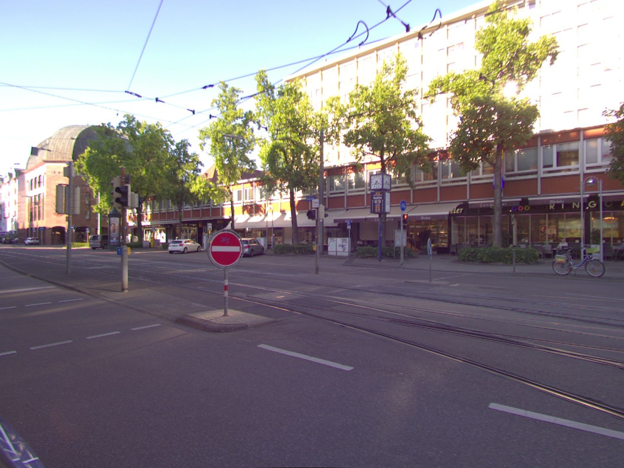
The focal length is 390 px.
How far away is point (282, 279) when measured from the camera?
14.2 m

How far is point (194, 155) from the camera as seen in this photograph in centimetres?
4821

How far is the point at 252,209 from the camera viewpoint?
4517cm

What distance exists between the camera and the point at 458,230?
31.6 m

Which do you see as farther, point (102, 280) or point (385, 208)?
point (385, 208)

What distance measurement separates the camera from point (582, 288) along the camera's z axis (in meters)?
12.1

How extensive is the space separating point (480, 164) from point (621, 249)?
31.4 ft

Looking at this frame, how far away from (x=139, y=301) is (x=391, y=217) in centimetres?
2319

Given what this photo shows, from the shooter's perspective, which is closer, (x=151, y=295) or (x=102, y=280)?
(x=151, y=295)

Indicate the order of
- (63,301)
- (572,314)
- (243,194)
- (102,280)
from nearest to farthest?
(572,314) < (63,301) < (102,280) < (243,194)

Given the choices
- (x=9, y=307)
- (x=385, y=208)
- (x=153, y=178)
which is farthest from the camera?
(x=153, y=178)

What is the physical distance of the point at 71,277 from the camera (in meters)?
14.8

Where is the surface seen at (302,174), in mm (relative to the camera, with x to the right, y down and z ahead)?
(-711, -4550, 30363)

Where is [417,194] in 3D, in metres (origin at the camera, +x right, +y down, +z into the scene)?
(8.32, -3.07, 30.86)

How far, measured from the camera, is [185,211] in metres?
58.3

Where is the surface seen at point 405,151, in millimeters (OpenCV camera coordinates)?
(6331, -5374, 26281)

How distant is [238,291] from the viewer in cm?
1103

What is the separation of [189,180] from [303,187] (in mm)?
21297

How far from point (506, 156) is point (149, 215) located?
5289 cm

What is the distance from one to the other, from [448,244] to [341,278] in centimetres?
2185

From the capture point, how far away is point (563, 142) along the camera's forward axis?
24.1 m

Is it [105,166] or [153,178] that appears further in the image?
[153,178]

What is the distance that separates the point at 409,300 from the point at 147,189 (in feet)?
173
